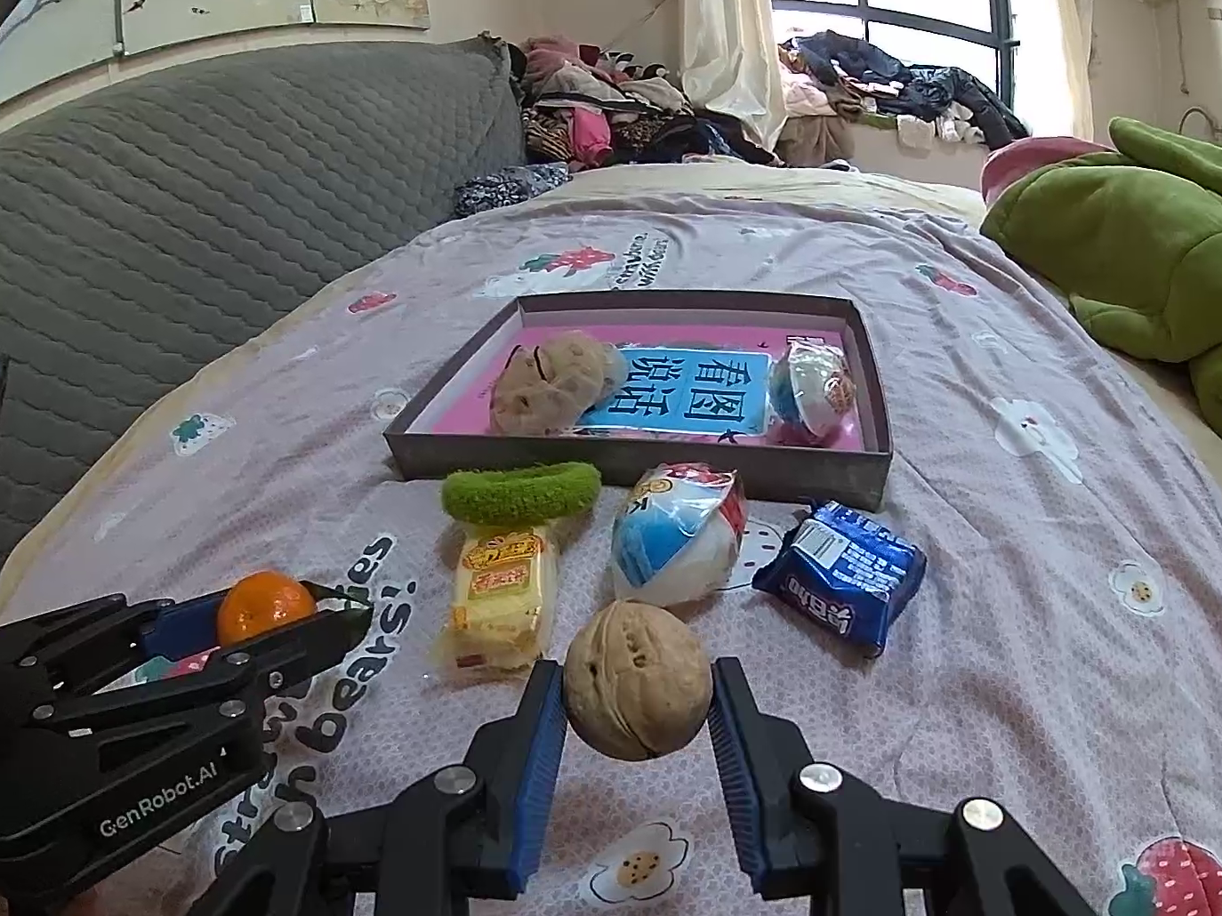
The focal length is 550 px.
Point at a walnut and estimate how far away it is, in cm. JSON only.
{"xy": [638, 681], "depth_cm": 10.4}
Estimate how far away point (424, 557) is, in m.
0.270
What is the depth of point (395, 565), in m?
0.269
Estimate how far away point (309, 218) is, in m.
0.756
